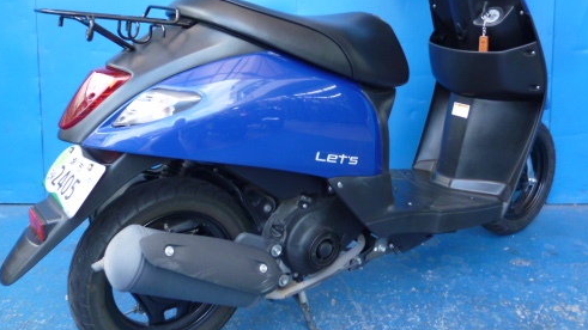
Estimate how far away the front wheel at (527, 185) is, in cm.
186.3
